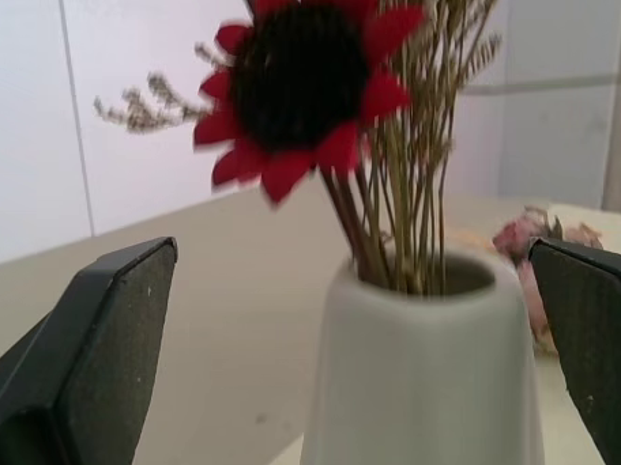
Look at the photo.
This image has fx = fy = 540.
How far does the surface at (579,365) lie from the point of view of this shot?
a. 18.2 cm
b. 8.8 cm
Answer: b. 8.8 cm
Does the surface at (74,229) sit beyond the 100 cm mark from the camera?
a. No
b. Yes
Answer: a. No
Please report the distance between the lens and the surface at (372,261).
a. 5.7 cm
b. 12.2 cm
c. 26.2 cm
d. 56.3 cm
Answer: b. 12.2 cm
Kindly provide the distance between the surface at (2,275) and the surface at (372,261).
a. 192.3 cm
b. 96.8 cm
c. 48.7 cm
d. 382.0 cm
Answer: c. 48.7 cm
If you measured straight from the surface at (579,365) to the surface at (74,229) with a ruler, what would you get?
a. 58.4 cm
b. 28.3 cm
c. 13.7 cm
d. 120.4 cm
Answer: a. 58.4 cm
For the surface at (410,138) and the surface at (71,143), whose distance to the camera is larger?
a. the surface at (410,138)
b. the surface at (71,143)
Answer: b. the surface at (71,143)
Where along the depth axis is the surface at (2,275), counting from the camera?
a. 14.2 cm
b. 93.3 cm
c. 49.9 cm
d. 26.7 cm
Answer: c. 49.9 cm
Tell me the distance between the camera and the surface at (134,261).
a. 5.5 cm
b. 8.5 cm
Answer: b. 8.5 cm
